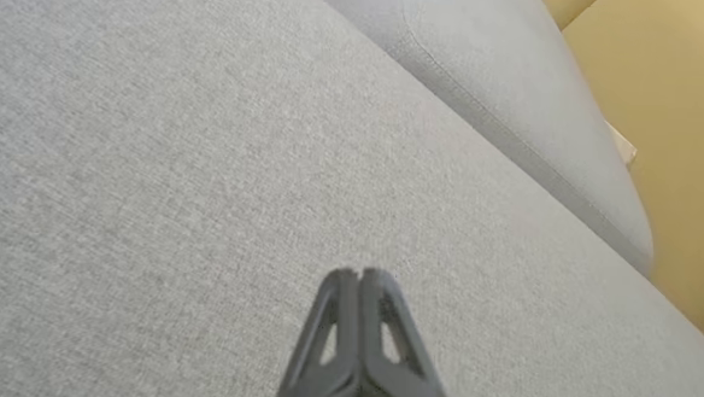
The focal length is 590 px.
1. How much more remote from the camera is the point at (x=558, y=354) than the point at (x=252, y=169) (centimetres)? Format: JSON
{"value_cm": 7}
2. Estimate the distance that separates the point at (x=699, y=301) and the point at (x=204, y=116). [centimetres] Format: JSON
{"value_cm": 83}
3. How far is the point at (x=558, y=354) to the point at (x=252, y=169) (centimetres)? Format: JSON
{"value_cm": 20}
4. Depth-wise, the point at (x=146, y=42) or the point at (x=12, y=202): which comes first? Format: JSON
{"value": "point at (x=12, y=202)"}
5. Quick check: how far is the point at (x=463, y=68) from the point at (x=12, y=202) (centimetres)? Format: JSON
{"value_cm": 61}
